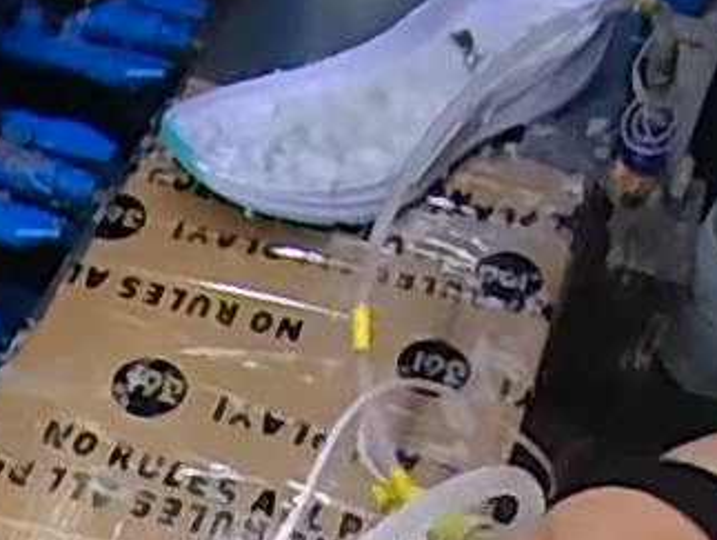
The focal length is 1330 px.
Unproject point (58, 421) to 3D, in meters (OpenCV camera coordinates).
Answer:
(-0.137, 0.069, 0.604)

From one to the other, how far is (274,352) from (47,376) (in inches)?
4.23

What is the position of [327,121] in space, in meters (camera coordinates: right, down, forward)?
(-0.017, -0.080, 0.714)

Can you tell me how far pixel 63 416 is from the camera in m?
0.61

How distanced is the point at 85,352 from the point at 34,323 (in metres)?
0.03

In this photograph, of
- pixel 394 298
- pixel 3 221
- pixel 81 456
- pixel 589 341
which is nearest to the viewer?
pixel 81 456

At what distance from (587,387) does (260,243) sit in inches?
11.13

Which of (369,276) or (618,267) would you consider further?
(618,267)

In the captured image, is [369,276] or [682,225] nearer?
[369,276]

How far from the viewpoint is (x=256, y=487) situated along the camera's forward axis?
1.941 feet

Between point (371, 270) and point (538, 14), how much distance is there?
21.6 cm

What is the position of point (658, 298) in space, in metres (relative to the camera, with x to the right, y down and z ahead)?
(0.178, 0.017, 0.801)

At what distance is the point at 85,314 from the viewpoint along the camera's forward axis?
0.65 m

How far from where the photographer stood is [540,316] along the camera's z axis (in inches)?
26.42

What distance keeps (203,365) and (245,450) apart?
50 millimetres

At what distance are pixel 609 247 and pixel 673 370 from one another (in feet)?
0.38

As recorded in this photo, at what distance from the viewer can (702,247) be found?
0.80 m

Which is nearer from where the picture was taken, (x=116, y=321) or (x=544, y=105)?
(x=116, y=321)

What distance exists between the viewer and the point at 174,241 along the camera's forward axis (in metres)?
0.69

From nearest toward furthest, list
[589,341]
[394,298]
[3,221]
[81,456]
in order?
[81,456]
[394,298]
[3,221]
[589,341]

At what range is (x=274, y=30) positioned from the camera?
88.1cm

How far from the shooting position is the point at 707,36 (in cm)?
89.1

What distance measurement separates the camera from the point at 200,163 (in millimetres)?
667
